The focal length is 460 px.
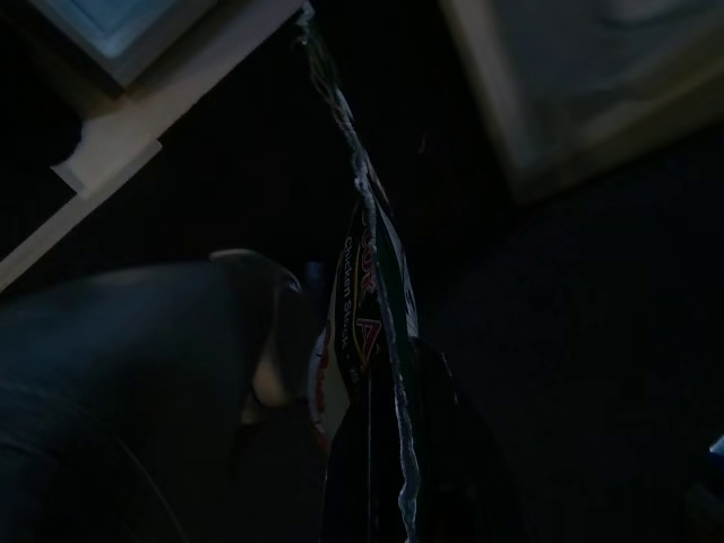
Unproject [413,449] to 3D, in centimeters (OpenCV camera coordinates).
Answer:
(0.7, 2.7, 6.7)

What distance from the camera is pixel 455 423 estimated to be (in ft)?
0.238

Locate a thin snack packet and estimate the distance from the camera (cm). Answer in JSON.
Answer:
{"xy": [369, 329], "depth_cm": 10.9}

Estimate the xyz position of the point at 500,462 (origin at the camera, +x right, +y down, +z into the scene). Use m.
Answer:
(0.021, 0.030, 0.070)

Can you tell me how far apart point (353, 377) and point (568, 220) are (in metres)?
0.430

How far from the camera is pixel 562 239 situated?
0.481m

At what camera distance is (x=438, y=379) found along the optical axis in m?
0.080

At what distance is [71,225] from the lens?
24.66 inches

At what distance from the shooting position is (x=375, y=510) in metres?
0.061

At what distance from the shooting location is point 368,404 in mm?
75

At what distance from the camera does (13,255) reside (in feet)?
2.128

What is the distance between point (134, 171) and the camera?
23.33 inches
